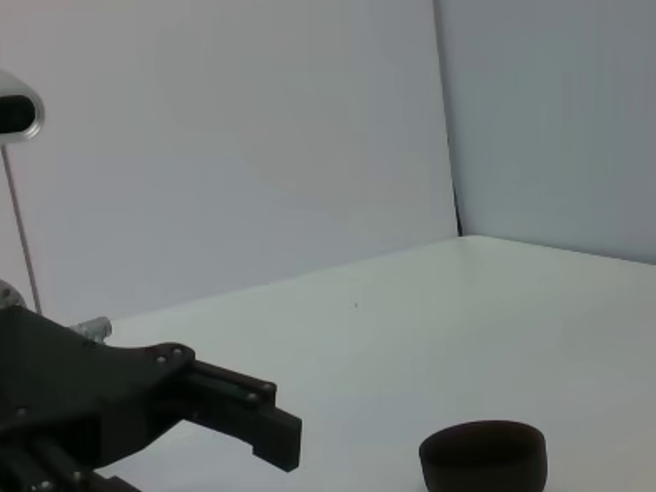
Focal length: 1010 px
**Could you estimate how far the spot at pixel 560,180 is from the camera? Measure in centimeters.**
83.0

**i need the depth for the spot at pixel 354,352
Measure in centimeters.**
65.2

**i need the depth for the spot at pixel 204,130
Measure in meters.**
0.845

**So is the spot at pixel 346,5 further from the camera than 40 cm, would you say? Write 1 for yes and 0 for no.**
1

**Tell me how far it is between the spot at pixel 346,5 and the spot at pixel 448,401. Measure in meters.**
0.454

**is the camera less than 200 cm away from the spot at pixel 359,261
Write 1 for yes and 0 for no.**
1

